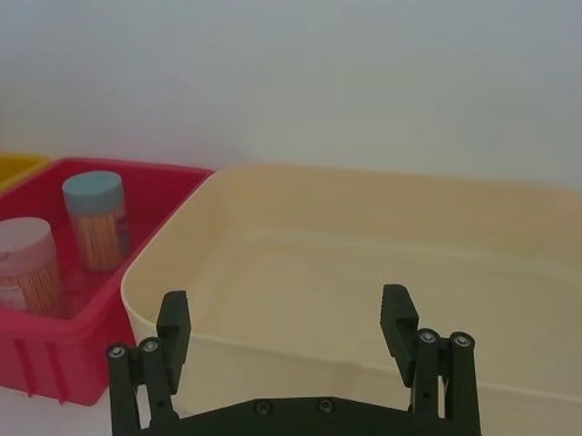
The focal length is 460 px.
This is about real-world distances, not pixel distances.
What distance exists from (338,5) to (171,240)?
0.236 meters

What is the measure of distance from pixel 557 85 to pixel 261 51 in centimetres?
24.5

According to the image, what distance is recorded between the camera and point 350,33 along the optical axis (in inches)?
15.29

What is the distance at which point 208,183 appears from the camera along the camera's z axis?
1.336 feet

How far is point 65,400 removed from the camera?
0.287 meters

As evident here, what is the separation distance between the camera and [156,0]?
0.414 meters

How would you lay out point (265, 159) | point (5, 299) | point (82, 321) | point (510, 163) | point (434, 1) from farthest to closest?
point (265, 159) → point (510, 163) → point (434, 1) → point (5, 299) → point (82, 321)

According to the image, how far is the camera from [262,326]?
0.363m

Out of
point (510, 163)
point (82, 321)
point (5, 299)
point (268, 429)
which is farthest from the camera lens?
point (510, 163)

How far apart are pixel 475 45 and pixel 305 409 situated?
1.127 feet

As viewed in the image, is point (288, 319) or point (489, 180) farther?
point (489, 180)

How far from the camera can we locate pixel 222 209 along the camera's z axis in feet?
1.443

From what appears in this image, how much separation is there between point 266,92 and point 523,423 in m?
0.332

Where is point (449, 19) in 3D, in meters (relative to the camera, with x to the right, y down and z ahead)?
(0.125, -0.157, 0.364)

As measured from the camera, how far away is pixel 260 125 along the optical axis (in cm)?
45.1

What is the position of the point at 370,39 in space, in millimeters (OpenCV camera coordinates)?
(67, -151, 387)

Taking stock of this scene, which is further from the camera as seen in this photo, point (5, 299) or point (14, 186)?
point (14, 186)

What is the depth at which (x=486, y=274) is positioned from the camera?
423 millimetres

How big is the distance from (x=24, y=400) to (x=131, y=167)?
0.249 metres

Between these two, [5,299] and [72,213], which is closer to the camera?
[5,299]

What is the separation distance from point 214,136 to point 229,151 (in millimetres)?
21

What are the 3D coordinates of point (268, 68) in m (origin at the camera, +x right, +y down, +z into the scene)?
(-0.021, -0.138, 0.421)

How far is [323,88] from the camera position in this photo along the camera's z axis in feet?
1.372
